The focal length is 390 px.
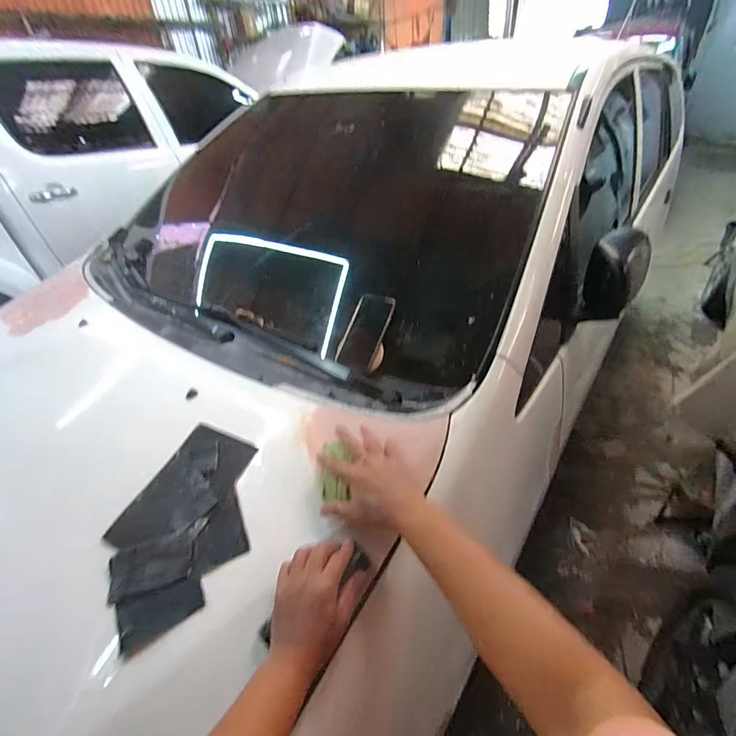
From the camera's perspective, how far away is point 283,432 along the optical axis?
2.252ft

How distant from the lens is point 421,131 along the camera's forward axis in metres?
2.291

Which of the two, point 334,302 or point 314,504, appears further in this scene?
point 334,302

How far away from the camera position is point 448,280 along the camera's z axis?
2.685ft

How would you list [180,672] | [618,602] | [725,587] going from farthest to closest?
[618,602]
[725,587]
[180,672]

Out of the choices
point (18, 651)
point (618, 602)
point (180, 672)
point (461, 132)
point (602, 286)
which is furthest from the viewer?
point (461, 132)

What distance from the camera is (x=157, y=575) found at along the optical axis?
21.40 inches

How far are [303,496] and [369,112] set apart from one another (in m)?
2.454

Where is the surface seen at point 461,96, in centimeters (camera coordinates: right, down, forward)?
(51.4, -149.6, 213.4)

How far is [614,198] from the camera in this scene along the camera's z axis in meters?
2.051

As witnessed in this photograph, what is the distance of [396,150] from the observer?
7.848ft

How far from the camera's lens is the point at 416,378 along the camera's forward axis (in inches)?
30.16

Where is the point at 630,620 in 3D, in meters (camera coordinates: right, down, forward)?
(1.015, 0.976, 1.495)

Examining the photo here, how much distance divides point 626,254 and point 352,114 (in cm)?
208.9

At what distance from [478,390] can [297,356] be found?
391 millimetres

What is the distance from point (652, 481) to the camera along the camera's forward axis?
81.45 inches

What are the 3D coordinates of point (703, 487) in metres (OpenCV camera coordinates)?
(1.403, 0.499, 1.618)

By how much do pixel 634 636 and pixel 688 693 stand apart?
45.0 centimetres

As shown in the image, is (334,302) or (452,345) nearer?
(452,345)

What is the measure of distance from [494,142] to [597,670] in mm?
2826

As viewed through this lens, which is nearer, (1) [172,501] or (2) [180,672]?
(2) [180,672]

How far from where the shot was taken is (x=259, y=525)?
1.917 ft

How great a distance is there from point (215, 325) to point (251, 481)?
48.1cm
